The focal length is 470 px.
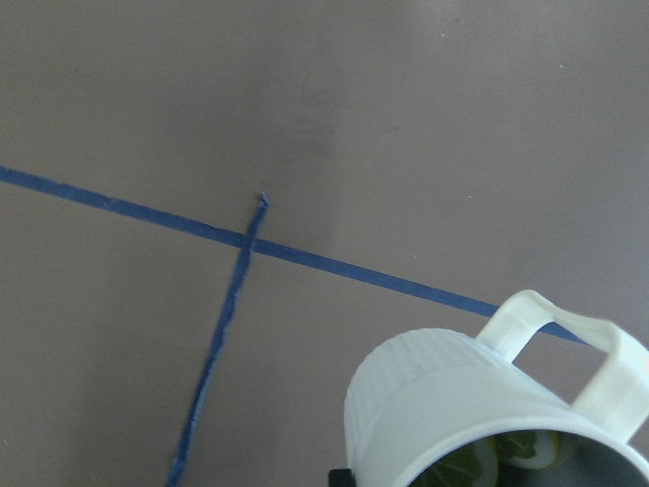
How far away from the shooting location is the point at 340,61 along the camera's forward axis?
0.338 m

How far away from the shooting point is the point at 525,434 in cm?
17.5

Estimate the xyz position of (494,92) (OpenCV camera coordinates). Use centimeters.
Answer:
(12.7, -11.5, 35.3)

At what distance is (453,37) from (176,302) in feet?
0.911

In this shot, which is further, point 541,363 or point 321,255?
point 541,363

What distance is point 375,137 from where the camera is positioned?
0.342 meters

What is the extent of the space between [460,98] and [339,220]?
0.129 m

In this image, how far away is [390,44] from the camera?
0.342 m

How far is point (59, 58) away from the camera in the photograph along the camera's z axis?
0.314 m

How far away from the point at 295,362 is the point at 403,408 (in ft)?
0.626

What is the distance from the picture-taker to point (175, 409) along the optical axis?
0.328 meters

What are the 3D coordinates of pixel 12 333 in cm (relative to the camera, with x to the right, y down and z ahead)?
(-20.9, 5.8, 31.5)

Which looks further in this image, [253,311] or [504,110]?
[504,110]

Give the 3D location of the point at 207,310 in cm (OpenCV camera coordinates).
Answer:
(-8.2, 4.5, 32.9)

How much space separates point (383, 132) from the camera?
0.343 meters

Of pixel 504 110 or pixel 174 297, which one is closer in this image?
pixel 174 297

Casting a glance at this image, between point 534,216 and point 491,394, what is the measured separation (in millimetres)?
240

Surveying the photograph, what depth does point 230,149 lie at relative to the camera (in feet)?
1.081

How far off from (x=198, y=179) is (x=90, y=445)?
0.647 feet

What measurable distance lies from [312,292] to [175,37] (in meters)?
0.201

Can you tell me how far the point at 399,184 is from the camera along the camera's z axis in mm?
345
